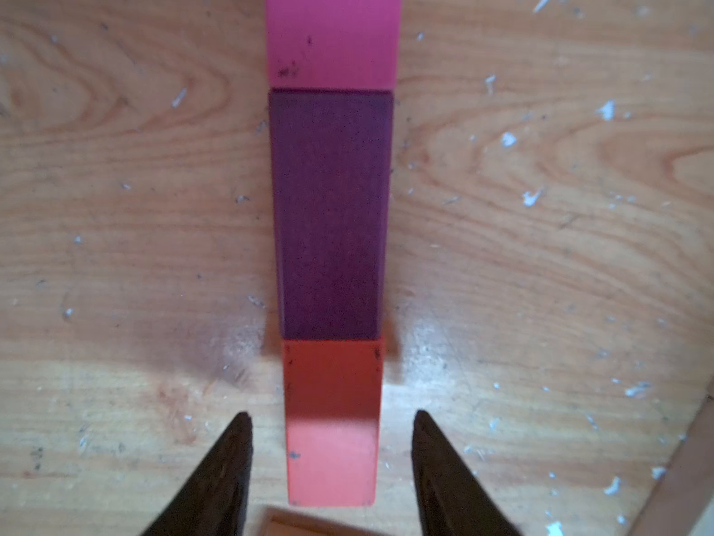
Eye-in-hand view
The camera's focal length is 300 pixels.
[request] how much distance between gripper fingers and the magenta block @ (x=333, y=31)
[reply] roughly 100 mm
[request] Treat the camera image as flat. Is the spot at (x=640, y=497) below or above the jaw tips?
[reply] below
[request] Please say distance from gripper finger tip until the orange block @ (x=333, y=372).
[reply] roughly 21 mm
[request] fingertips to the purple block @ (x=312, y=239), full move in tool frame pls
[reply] left by 5 mm, up by 57 mm, forward by 8 mm
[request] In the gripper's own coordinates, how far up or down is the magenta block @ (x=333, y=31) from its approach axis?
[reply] up by 98 mm
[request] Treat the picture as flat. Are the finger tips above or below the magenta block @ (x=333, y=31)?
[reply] below
